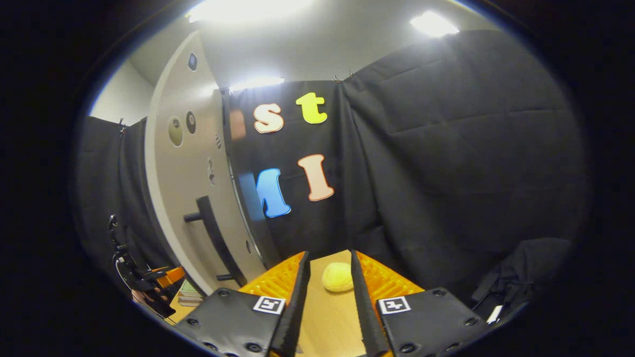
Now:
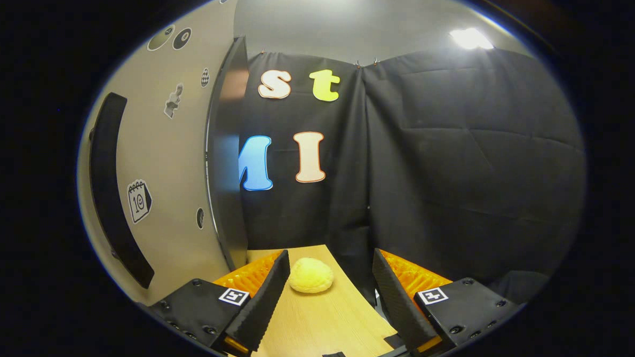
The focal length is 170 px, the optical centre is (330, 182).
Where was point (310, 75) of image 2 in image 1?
[297, 102]
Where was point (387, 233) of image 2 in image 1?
[399, 228]
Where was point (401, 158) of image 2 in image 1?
[396, 161]
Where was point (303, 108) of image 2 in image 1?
[299, 134]
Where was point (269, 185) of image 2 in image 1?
[287, 209]
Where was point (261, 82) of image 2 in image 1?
[256, 119]
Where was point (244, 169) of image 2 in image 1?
[263, 200]
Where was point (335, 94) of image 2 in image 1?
[323, 115]
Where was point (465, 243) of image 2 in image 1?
[471, 224]
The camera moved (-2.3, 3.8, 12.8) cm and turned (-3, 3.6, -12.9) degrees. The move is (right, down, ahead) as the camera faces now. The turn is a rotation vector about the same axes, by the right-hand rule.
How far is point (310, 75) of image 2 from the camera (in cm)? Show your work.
Same point in image 1: (297, 102)
Lens distortion: too large to triangulate
Depth: about 89.8 cm
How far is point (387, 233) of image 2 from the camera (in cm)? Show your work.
Same point in image 1: (399, 228)
Lens distortion: too large to triangulate
Depth: about 92.8 cm
